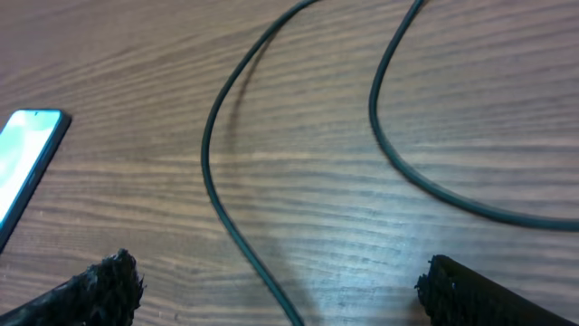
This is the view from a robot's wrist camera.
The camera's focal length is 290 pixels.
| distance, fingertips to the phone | 11.2 in |
